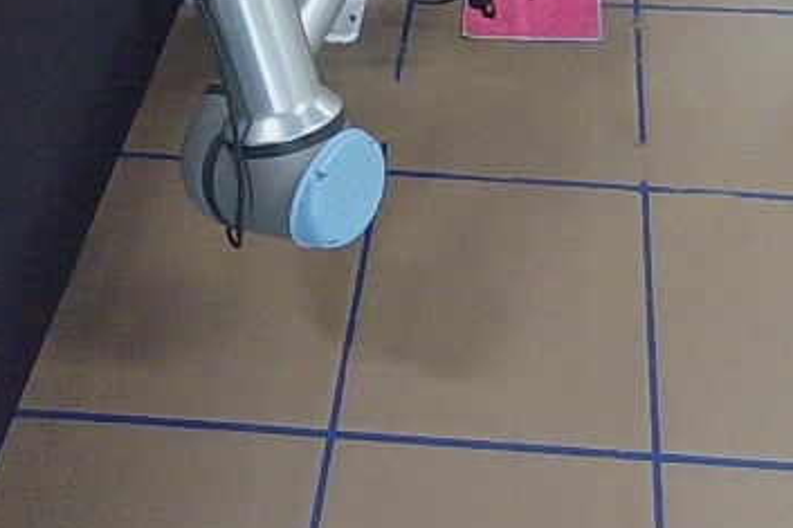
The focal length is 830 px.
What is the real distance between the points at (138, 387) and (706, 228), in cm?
80.1
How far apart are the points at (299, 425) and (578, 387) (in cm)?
35.3
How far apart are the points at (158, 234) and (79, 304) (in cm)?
13.9
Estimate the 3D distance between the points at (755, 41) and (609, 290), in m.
0.57
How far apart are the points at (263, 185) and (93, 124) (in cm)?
76.3
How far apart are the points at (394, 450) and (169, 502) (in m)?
0.27
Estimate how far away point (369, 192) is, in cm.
81.0
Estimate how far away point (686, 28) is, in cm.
144.1
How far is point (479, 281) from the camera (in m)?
1.15
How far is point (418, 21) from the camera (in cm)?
144.2
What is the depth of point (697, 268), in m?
1.16
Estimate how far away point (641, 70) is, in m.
1.38
